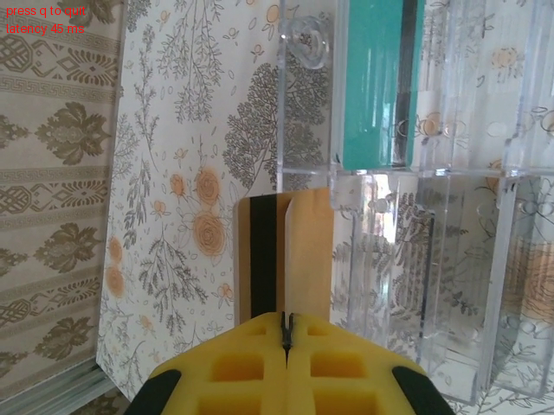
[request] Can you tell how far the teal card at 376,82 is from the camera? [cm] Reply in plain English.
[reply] The teal card at 376,82 lies at roughly 12.5 centimeters from the camera.
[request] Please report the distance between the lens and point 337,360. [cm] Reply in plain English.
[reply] Point 337,360 lies at roughly 7.0 centimeters from the camera.
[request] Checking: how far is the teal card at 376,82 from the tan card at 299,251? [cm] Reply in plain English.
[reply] Straight-line distance, the teal card at 376,82 to the tan card at 299,251: 6.9 centimeters.
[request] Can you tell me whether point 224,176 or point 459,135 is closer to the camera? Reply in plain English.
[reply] Between point 224,176 and point 459,135, the lens is nearest to point 459,135.
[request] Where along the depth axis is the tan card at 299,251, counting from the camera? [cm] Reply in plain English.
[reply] The distance between the lens and the tan card at 299,251 is 12.1 centimeters.
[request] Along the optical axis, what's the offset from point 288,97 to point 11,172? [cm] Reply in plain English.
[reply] Point 11,172 sits deeper in the scene than point 288,97, by 9.7 centimeters.
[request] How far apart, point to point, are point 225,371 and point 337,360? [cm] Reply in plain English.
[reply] The vector from point 225,371 to point 337,360 has a length of 2.3 centimeters.
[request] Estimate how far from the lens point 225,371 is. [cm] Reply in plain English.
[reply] Along the camera's viewing axis, point 225,371 is 7.0 centimeters out.
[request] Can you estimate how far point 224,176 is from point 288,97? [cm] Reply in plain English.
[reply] The direct distance between point 288,97 and point 224,176 works out to 8.5 centimeters.
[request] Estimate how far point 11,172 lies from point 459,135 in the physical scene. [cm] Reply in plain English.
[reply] Between point 459,135 and point 11,172, the distance is 39.1 centimeters.
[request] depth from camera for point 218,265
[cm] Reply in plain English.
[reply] The distance from the camera to point 218,265 comes out to 29.5 centimeters.
